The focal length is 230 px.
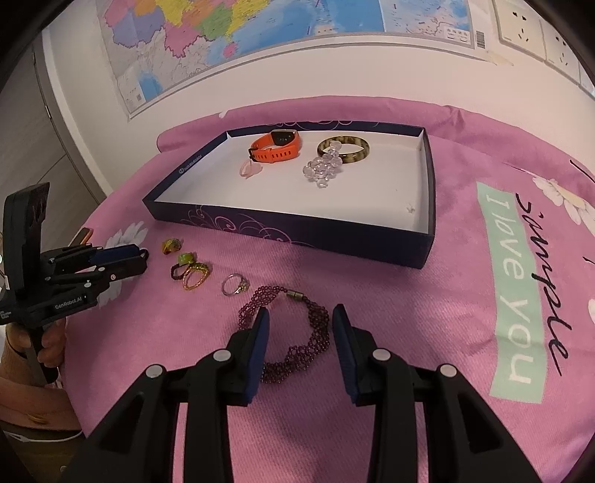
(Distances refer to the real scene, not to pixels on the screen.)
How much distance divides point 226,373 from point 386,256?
0.114 metres

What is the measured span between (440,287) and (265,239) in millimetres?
133

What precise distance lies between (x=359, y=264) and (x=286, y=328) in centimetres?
6.2

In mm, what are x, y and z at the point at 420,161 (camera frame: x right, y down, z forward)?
(135, -106, 210)

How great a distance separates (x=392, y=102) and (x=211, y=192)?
29.1 cm

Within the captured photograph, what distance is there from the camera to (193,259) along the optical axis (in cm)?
18.0

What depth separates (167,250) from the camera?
0.636 ft

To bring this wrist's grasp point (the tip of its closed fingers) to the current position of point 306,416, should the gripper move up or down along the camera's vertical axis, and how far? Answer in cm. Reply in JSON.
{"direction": "down", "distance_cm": 4.4}

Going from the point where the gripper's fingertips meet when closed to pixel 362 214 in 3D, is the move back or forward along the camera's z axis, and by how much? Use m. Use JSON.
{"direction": "forward", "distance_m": 0.046}

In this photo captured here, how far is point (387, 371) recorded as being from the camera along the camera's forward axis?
0.214 feet

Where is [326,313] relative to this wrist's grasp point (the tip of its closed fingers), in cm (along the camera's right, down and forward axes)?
(1.5, -0.4, 0.1)

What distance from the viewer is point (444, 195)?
0.172 meters

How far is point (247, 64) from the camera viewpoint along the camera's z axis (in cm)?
30.1

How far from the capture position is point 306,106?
32.3 centimetres

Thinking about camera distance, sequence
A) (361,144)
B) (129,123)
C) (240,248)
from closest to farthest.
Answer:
(240,248) < (361,144) < (129,123)

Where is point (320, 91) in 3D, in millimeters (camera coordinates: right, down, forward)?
(36, -280, 310)

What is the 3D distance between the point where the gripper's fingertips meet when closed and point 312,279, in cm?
3.0

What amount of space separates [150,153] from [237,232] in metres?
0.725

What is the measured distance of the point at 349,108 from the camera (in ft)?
0.970

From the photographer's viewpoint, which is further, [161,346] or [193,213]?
[193,213]

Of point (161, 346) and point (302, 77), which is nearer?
point (161, 346)

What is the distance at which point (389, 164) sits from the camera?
0.215 metres

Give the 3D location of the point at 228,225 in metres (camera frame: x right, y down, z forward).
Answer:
(-0.059, -0.027, 0.184)

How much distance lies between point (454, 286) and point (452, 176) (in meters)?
0.134

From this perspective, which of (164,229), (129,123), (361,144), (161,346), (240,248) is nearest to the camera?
(161,346)

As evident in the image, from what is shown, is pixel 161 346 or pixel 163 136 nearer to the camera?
pixel 161 346

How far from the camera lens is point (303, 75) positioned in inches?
11.58
